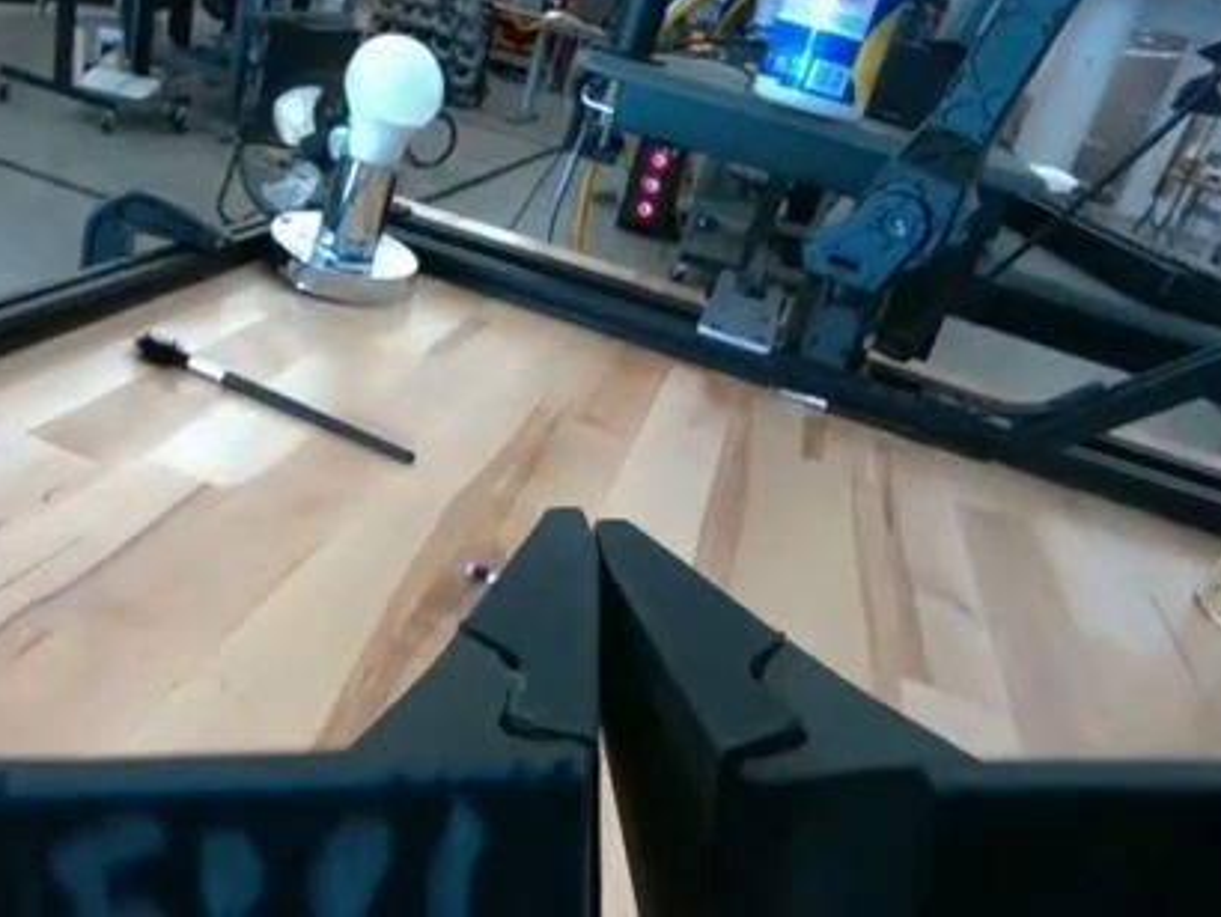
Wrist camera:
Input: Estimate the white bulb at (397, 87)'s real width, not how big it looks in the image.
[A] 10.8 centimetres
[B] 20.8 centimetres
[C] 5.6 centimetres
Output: C
